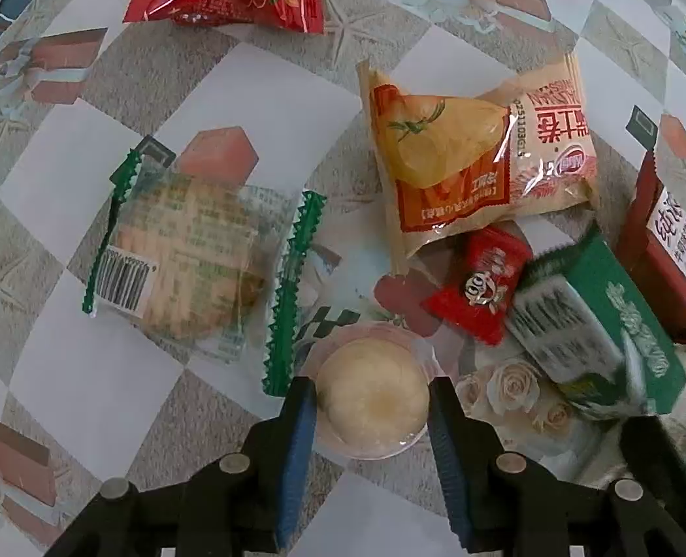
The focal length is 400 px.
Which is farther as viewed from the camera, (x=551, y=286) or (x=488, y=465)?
(x=551, y=286)

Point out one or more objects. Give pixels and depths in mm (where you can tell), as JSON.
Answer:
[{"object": "red-brown wafer pack", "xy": [670, 256], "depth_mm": 122}, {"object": "orange chip bag", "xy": [474, 158], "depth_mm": 111}, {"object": "clear biscuit pack", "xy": [187, 256]}, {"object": "small red packet", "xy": [477, 288], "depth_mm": 128}, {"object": "clear cup", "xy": [373, 403]}, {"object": "green packet", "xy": [598, 321], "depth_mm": 99}]

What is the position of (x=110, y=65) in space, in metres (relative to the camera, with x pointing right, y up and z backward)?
(-0.113, 0.102, -0.149)

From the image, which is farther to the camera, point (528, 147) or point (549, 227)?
point (549, 227)

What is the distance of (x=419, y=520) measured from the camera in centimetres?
12.6

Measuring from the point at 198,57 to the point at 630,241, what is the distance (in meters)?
0.20

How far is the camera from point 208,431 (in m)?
0.13

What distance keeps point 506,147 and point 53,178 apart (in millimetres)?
180

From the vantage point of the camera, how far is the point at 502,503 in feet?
0.22

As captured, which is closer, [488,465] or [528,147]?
[488,465]

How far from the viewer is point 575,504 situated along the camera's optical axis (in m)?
0.06

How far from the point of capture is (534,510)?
59mm

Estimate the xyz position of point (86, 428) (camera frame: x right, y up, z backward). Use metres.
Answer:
(-0.100, -0.056, -0.124)

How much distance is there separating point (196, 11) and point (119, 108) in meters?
0.05

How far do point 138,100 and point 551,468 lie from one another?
0.758 feet

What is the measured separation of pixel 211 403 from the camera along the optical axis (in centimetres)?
12.9

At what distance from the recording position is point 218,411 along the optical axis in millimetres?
129

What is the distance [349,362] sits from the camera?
0.370ft
